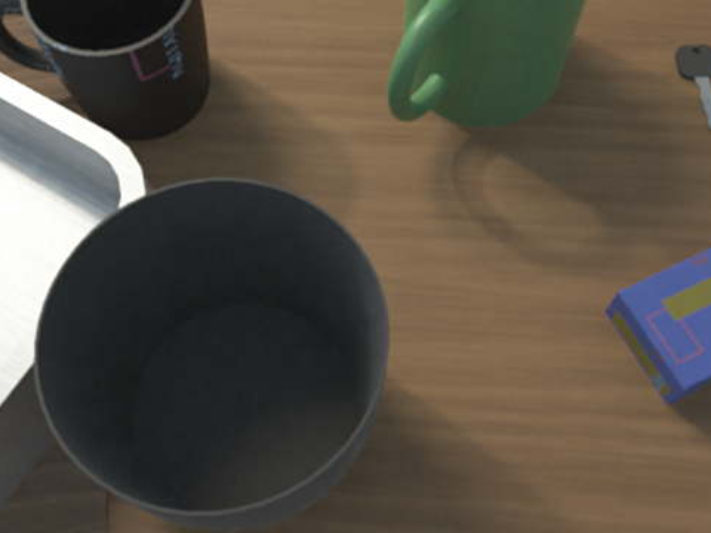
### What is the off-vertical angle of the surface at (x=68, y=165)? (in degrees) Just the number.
1

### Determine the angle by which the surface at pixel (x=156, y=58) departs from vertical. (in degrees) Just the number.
1

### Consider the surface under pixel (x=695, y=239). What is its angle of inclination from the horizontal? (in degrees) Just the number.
0

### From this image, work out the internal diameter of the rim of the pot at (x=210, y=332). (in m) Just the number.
0.110

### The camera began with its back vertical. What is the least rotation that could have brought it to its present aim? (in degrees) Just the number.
65

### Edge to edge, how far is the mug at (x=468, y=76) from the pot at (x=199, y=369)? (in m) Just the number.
0.076

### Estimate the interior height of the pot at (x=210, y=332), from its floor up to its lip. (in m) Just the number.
0.088

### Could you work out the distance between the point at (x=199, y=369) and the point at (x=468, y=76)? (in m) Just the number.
0.170

